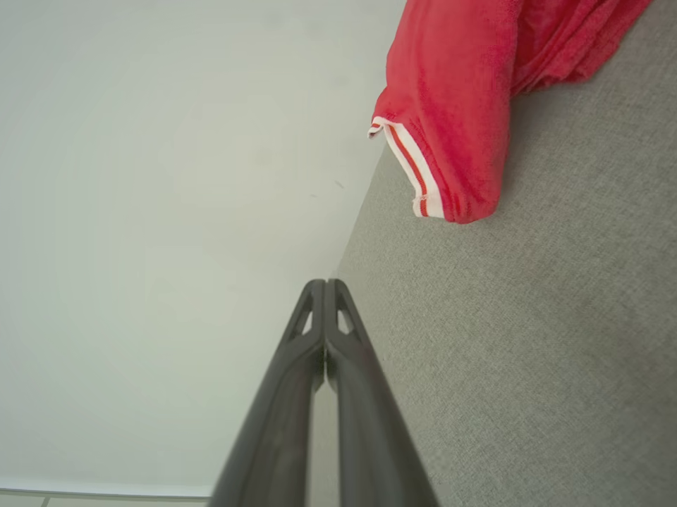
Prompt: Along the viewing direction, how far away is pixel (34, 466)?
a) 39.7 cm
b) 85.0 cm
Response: b

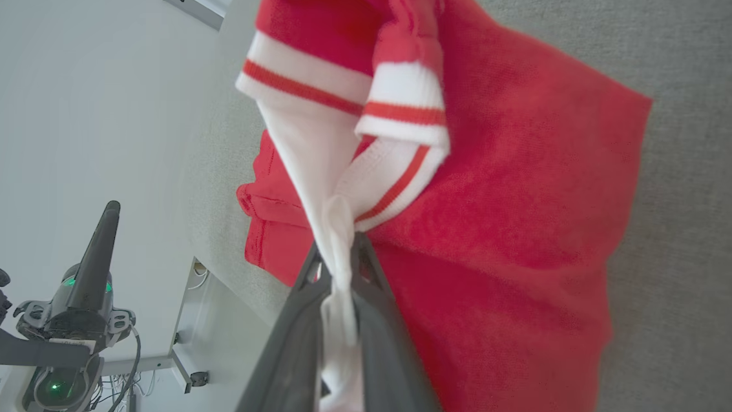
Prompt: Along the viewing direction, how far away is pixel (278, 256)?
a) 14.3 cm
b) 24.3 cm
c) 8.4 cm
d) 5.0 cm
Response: b

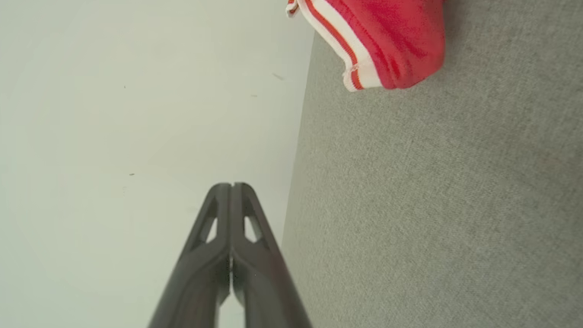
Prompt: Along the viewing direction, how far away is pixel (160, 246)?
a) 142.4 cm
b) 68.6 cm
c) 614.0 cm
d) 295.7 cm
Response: b

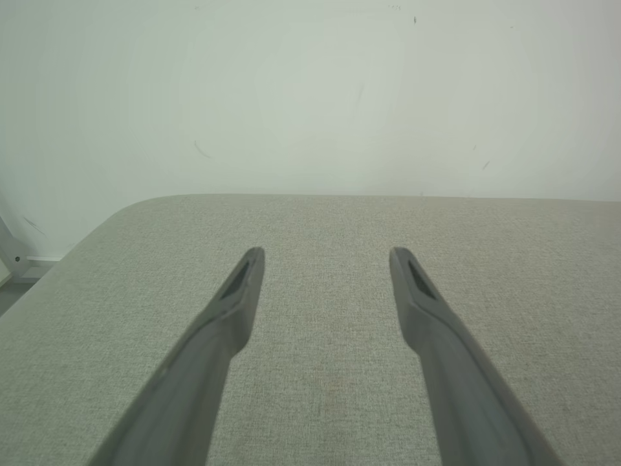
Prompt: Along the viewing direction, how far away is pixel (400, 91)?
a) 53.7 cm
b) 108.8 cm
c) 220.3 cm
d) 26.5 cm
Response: a

